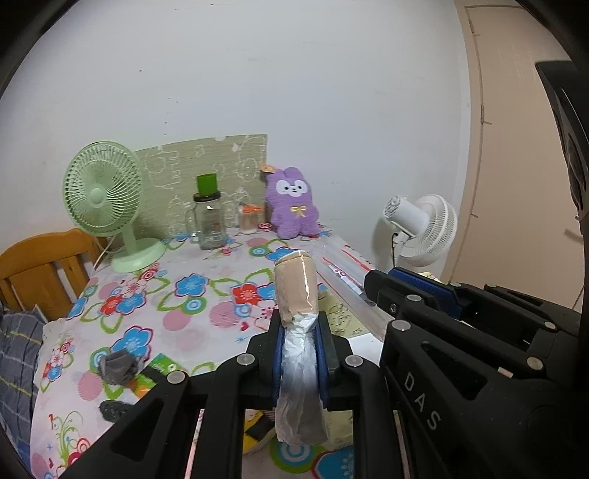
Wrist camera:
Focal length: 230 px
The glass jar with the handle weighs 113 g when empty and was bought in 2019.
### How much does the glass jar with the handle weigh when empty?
113 g

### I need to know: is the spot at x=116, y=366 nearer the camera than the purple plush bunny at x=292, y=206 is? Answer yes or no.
Yes.

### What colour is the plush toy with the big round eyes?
Purple

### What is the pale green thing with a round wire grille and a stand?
It is an electric fan.

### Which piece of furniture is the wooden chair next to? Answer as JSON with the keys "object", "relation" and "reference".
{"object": "wooden chair", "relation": "next to", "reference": "table"}

